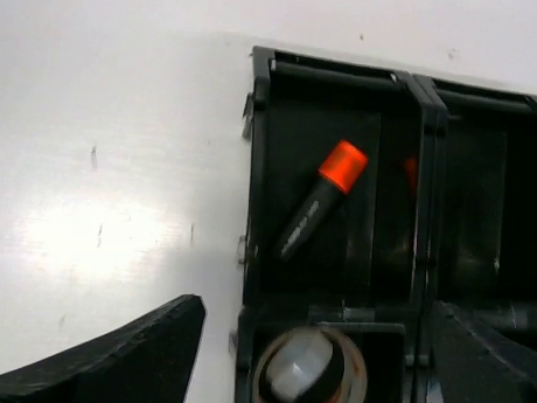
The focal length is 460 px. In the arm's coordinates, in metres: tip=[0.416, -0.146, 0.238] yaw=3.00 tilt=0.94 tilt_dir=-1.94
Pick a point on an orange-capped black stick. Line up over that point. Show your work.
Orange-capped black stick: at (339, 172)
Going straight down, the gripper lands at: (255, 289)
Gap right in the picture ≈ 0.069 m
Gap up in the picture ≈ 0.087 m
Picture right, in the arm's axes = (cos(yaw), sin(yaw)) = (cos(3.00), sin(3.00)) = (-0.990, 0.141)
Picture up, in the arm's axes = (-sin(yaw), cos(yaw)) = (-0.141, -0.990)
Move = gap right * picture right + gap up * picture up = 0.069 * (-0.990, 0.141) + 0.087 * (-0.141, -0.990) = (-0.081, -0.076) m
Goal = tip + move = (0.416, -0.146) + (-0.081, -0.076) = (0.335, -0.222) m
Distance to move = sqrt((-0.081)^2 + (-0.076)^2) = 0.111 m
Already lined up (within 0.02 m)? 0.111 >= 0.02, so no
